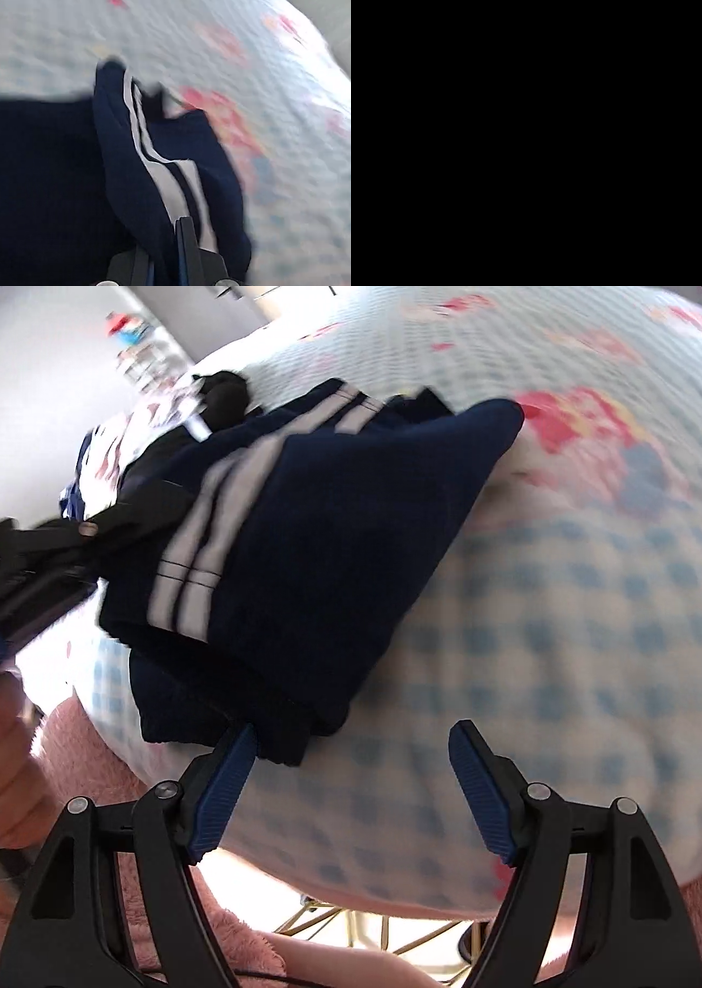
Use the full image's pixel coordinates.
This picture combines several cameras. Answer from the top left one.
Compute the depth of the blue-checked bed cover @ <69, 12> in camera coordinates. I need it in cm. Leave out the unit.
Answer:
39.8
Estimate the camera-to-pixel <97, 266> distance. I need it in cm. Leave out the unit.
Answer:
18.8
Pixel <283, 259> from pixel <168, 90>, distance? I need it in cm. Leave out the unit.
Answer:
25.2
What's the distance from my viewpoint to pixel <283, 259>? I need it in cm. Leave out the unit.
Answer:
30.7
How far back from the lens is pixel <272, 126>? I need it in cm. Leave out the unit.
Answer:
51.9
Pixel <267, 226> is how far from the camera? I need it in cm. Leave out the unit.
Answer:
33.0
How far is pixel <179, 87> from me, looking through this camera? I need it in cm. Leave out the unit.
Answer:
42.9
